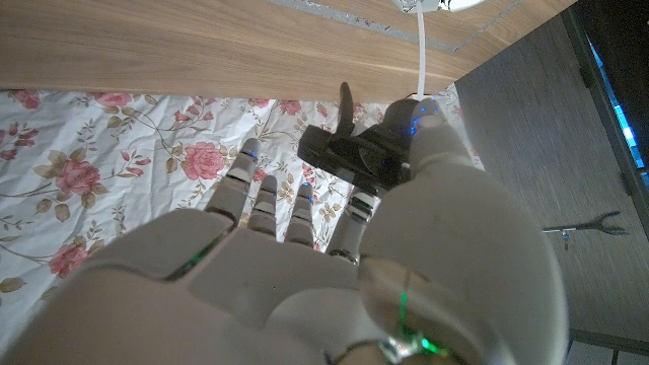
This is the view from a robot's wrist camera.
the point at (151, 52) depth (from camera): 372 mm.
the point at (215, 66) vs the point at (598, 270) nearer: The point at (215, 66).
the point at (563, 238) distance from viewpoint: 1548 mm.
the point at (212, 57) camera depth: 418 mm.
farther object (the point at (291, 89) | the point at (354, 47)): The point at (291, 89).
